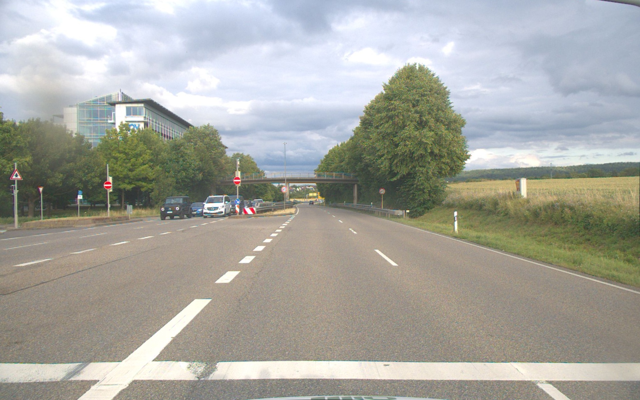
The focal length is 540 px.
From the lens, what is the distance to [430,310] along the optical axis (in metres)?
7.49

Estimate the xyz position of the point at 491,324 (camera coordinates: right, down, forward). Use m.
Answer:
(2.09, 1.53, 6.75)

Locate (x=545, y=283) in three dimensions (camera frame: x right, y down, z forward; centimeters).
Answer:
(413, 155, 1010)

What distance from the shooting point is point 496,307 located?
7.77 metres

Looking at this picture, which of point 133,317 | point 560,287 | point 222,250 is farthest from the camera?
point 222,250

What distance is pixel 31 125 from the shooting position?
67.8 metres

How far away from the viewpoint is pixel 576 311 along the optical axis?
7.49 metres

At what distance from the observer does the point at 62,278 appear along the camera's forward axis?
1041cm

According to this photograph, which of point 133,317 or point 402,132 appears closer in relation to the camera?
point 133,317

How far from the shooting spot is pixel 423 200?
47.1 metres

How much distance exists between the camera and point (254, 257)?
14.0 metres

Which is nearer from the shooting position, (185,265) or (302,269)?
(302,269)

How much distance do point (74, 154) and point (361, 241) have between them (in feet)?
155

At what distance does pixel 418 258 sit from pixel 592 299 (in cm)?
606

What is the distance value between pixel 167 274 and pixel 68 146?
51.2 meters

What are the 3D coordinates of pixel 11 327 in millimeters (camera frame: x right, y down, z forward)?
(-3728, 1476, 6385)

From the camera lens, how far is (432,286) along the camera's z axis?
9.62 meters

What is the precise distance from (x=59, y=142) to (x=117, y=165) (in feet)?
58.7

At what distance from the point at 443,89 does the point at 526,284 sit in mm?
43717

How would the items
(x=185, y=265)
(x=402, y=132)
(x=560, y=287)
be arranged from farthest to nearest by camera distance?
(x=402, y=132)
(x=185, y=265)
(x=560, y=287)

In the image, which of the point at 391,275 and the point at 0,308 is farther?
the point at 391,275

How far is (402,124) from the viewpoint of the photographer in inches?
1865

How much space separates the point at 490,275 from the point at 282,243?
8812 mm
